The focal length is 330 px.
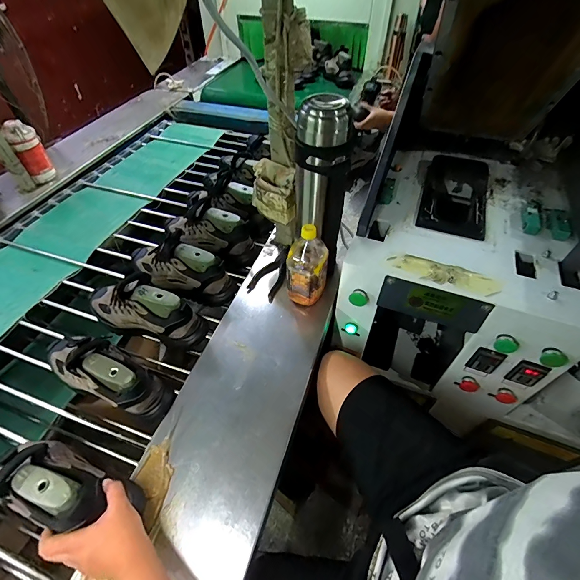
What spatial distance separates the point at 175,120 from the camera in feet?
5.858

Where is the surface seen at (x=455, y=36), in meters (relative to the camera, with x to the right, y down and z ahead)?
(0.322, -0.494, 0.635)

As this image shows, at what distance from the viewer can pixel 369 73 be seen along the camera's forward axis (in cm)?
220.1

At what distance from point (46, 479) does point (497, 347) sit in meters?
0.817

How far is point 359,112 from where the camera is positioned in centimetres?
137.4

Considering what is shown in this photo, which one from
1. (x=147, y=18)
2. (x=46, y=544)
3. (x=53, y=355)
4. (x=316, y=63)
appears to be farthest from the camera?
(x=316, y=63)

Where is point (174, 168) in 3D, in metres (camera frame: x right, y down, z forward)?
(-0.522, -0.546, 1.465)

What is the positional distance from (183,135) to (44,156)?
25.40 inches

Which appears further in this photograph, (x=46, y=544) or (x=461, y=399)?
(x=461, y=399)

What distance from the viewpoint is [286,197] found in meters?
0.777

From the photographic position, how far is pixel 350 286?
73.8cm

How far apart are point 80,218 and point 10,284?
34.7 cm

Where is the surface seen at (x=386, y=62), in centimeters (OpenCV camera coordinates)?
(61.3, -144.1, 206.2)

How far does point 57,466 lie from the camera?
18.88 inches

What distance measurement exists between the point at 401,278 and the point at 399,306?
0.247 ft

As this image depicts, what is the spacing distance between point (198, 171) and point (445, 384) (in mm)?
1222

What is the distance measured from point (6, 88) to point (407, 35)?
215.5 cm

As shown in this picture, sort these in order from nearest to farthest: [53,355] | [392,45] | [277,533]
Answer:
[53,355], [277,533], [392,45]

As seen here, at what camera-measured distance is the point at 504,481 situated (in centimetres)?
51.5

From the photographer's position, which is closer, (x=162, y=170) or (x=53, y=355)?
(x=53, y=355)

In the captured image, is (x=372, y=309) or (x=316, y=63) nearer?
(x=372, y=309)

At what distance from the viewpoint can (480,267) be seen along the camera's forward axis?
2.316 ft

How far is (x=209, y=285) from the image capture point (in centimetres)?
81.2
